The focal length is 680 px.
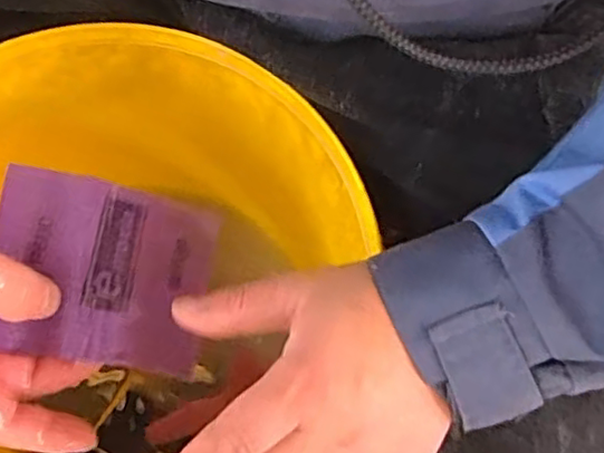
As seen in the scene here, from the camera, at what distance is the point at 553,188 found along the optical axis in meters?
0.282

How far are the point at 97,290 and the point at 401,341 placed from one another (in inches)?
5.87

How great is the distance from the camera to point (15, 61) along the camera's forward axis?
0.376 m

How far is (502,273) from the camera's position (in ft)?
0.913

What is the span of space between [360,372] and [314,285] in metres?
0.042

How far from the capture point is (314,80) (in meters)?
0.353

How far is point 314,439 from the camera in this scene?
0.895 feet

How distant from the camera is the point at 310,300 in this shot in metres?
0.289

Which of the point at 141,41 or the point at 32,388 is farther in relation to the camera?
the point at 141,41

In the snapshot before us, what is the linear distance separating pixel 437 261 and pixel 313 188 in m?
0.137

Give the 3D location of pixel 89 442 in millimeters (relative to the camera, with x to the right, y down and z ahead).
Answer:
(-100, 101, 319)

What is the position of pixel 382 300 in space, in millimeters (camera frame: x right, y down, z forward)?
(32, 30, 288)

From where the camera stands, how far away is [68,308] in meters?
0.326

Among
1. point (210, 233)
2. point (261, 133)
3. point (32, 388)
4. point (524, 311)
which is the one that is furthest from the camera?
point (261, 133)

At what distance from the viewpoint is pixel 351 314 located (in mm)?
282

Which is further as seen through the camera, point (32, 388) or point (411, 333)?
point (32, 388)

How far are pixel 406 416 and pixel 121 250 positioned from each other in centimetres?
15.7

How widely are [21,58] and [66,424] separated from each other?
0.207m

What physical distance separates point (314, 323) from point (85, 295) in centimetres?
12.1

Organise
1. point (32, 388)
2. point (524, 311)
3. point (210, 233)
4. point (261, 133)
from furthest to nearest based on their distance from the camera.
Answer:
point (261, 133)
point (210, 233)
point (32, 388)
point (524, 311)

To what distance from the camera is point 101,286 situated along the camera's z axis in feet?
1.087

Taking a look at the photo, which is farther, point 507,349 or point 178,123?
point 178,123

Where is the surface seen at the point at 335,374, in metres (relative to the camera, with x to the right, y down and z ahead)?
(0.012, 0.056, 0.269)
